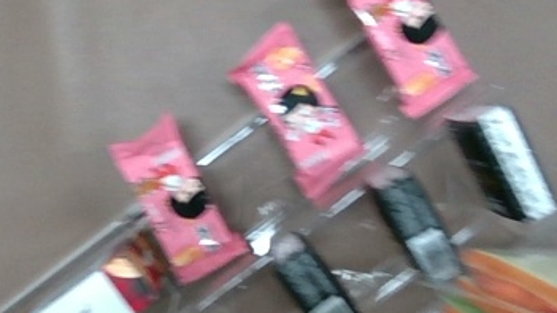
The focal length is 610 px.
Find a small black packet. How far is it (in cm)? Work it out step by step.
Position in the image: (303, 274)
Edge pixels: (301, 305), (336, 278)
Size in the image = √((336 − 301)² + (305 − 278)²) = 44 px
True size ≈ 2.9 cm
Depth = focal length × true size / size in the image = 610 × 2.9 / 44 = 40.2 cm
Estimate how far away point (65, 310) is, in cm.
42.7
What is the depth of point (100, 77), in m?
0.525
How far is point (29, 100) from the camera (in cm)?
52.8
